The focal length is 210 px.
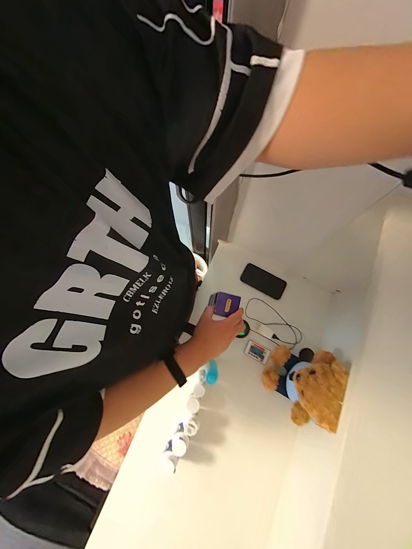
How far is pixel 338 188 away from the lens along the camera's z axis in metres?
0.41

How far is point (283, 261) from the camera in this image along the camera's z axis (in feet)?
2.52

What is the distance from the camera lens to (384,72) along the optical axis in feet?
0.53

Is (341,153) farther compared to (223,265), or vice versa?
(223,265)

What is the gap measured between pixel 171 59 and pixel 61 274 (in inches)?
9.18

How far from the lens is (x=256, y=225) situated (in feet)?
2.25

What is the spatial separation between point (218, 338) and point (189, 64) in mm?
442

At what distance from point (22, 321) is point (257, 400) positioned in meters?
0.69

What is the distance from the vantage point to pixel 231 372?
2.326ft

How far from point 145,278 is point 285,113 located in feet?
0.84

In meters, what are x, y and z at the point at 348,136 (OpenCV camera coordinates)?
(0.141, -0.136, 0.205)

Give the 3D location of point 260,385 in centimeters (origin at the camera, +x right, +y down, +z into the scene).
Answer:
(18.2, 37.1, 69.1)

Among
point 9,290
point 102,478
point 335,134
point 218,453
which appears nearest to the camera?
point 9,290

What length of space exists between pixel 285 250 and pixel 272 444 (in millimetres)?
613

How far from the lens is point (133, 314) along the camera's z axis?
1.025 feet

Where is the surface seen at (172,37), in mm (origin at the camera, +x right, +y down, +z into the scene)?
(-31, -218, 191)

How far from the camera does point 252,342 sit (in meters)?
0.73

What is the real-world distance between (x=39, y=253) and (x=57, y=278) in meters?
0.03

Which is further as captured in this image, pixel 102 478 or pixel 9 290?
pixel 102 478

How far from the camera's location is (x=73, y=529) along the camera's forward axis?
0.75m

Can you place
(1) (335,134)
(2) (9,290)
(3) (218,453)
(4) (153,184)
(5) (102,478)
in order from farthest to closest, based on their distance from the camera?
(5) (102,478)
(3) (218,453)
(4) (153,184)
(1) (335,134)
(2) (9,290)

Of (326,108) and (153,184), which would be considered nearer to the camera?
(326,108)

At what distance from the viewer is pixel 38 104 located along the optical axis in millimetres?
163
